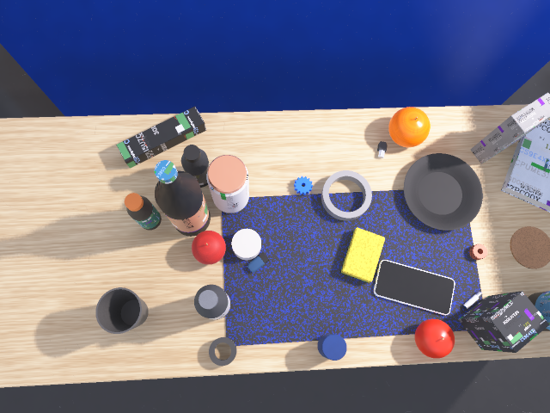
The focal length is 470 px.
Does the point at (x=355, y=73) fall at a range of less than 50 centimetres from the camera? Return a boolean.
false

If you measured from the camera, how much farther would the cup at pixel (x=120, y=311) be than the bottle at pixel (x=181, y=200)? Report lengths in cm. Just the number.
15.7

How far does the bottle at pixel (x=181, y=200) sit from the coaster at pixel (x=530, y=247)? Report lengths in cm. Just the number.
71.7

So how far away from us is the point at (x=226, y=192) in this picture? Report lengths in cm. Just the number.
82.7

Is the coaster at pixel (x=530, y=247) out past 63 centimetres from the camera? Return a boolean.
true

